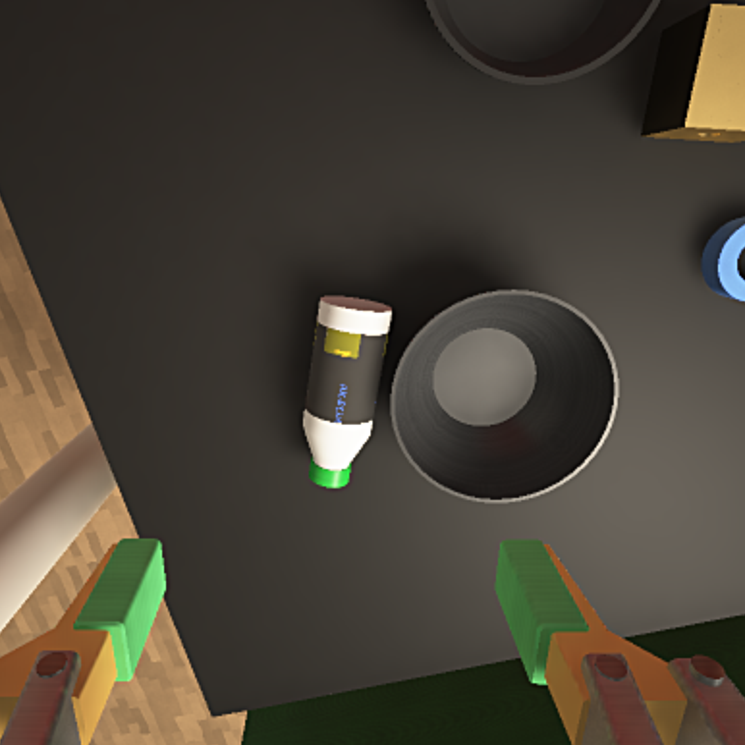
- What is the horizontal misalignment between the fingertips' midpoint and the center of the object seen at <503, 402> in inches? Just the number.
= 4.7
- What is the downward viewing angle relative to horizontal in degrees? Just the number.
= 73
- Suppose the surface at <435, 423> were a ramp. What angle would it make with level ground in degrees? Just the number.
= 48
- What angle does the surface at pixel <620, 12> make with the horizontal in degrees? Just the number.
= 63
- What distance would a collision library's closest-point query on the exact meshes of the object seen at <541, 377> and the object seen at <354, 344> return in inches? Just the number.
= 0.5
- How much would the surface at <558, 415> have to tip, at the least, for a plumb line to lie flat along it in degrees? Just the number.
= 38
